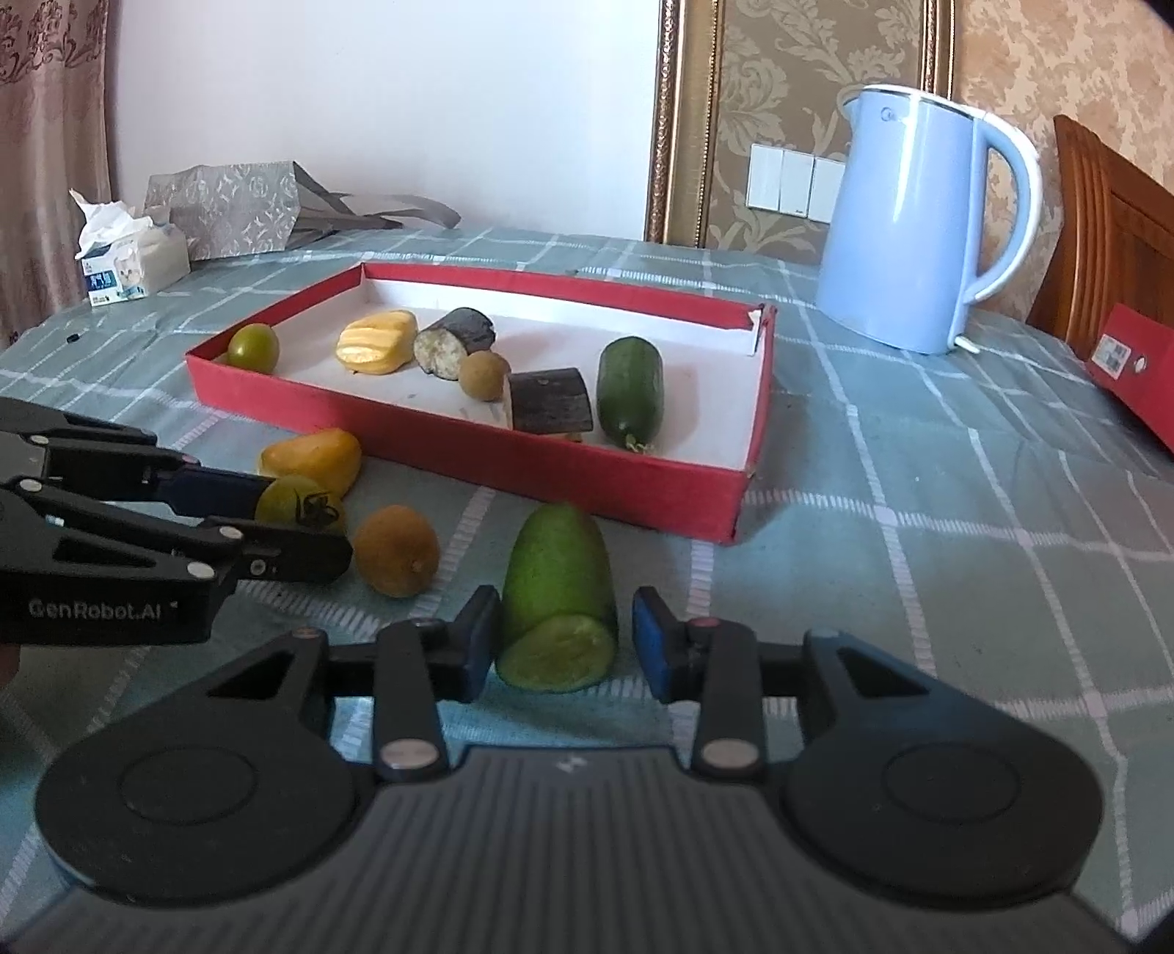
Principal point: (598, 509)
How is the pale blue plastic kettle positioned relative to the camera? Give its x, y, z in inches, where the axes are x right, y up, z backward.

(10.9, 6.5, -15.0)

